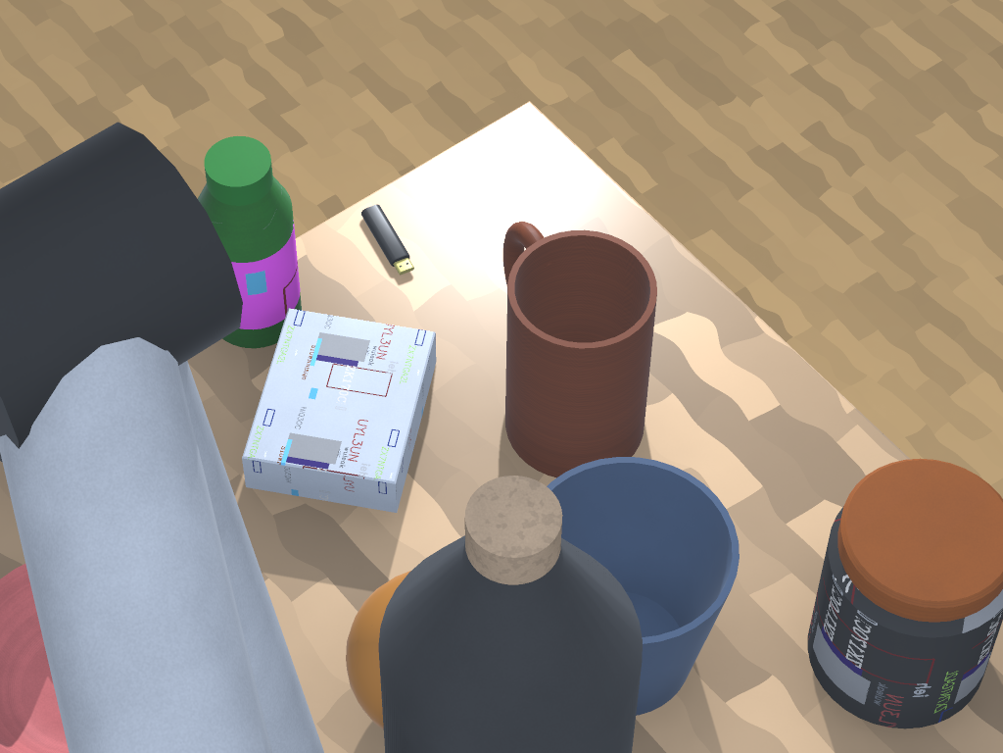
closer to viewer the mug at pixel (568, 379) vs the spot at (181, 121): the mug at pixel (568, 379)
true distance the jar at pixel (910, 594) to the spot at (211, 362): 37 centimetres
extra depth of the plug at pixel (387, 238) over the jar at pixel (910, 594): 23 centimetres
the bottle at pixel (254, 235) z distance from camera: 112 centimetres
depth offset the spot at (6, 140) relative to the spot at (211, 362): 131 centimetres
